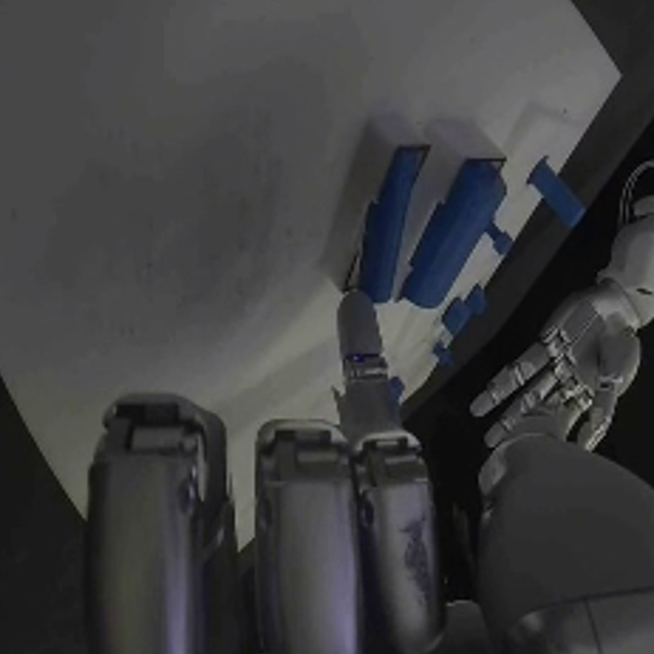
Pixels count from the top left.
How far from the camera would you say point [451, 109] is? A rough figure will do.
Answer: Approximately 14 centimetres.
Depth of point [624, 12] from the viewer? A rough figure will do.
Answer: Roughly 17 centimetres.
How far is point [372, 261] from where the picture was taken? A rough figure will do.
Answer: I'd estimate 14 centimetres.
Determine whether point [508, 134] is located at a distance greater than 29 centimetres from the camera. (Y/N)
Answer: N
